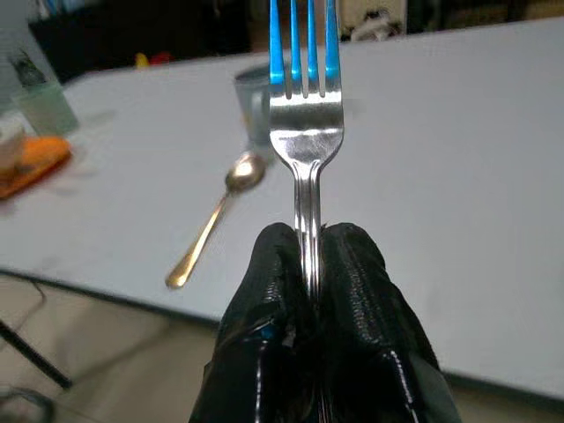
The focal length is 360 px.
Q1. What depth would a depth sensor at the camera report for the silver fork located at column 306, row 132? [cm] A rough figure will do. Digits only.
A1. 12

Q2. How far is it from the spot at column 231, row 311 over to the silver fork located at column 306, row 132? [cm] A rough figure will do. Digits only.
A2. 7

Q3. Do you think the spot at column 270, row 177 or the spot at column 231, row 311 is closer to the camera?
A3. spot at column 231, row 311

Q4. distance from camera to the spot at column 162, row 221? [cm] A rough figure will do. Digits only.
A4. 35

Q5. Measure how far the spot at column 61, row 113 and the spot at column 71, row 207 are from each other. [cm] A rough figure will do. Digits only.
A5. 34

